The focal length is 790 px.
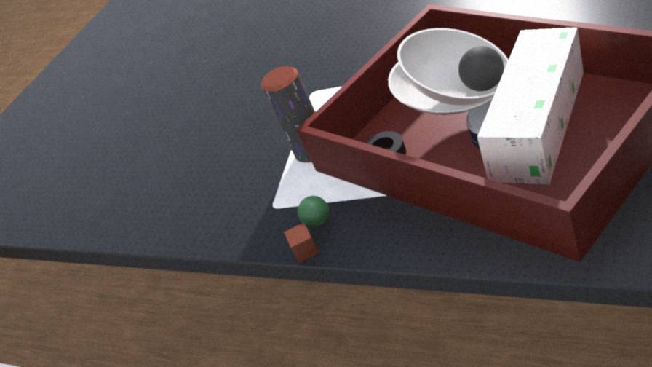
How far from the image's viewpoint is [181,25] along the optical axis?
1.607 metres

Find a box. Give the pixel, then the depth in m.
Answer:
(532,107), 0.860 m

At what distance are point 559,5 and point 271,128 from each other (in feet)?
1.549

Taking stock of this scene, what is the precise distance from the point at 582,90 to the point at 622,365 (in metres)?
0.667

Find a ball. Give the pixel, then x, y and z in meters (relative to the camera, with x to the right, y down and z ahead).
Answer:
(481, 68), at (0.191, -0.141, 0.968)

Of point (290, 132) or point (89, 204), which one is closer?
point (290, 132)

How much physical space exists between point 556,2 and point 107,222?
0.751 meters

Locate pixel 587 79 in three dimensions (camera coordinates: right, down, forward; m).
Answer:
(0.341, -0.136, 1.029)

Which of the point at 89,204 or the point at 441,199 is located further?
the point at 89,204

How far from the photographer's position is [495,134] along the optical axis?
84.5 cm

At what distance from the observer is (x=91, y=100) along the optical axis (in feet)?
4.896

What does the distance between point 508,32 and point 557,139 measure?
0.844ft

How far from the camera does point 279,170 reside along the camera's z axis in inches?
44.11

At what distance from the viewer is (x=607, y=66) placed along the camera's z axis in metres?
1.007

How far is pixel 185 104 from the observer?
135.6 cm

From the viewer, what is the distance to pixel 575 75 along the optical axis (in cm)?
95.1

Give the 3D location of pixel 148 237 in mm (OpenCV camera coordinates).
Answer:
(-249, 76, 1108)

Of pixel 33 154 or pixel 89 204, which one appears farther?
pixel 33 154

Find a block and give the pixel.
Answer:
(301, 242)

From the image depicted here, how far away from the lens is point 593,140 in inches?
37.01
